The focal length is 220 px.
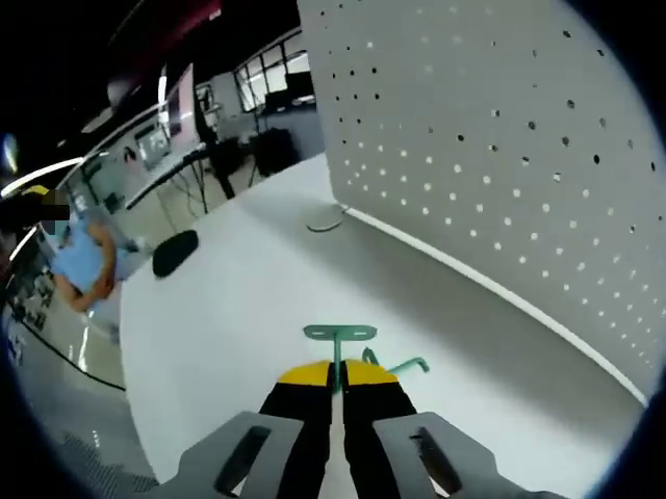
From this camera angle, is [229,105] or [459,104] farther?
[229,105]

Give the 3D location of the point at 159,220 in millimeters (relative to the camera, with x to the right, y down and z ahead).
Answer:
(-823, -171, 770)

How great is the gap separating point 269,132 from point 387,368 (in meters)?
2.545

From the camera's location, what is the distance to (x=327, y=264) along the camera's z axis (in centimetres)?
23.5

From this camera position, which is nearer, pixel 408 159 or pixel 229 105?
pixel 408 159

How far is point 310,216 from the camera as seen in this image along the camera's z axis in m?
0.303

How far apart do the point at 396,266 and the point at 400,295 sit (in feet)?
0.118

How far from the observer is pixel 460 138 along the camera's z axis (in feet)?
0.411

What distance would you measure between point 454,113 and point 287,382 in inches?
7.46

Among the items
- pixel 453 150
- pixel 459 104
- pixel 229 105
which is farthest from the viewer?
pixel 229 105

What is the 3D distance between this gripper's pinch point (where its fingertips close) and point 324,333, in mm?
21

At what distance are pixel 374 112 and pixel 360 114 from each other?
1.7 centimetres

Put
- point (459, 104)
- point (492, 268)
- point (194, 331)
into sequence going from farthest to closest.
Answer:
point (194, 331) > point (492, 268) > point (459, 104)

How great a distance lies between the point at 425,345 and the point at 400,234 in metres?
0.134

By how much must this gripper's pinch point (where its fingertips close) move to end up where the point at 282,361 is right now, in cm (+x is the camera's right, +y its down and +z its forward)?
(-5.6, 3.1, 3.7)

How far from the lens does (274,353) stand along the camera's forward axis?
0.170 metres

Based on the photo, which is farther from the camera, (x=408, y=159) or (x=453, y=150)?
(x=408, y=159)

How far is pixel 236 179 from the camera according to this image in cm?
277.6

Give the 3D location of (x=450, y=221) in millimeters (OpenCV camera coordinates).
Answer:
(102, -32, 179)

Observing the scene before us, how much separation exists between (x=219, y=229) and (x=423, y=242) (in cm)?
30.9

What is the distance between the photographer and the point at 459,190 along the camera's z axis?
15.3cm

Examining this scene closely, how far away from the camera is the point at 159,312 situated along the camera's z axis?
0.717ft

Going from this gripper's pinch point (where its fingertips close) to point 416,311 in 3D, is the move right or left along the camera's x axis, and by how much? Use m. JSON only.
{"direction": "right", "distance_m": 0.057}

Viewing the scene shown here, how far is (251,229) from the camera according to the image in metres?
0.310

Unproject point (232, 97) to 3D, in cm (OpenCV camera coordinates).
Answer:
(-227.4, -349.6, 344.9)

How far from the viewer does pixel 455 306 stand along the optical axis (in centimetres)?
17.3

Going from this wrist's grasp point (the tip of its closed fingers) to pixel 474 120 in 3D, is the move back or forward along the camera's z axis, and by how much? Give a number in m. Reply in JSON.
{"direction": "back", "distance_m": 0.020}
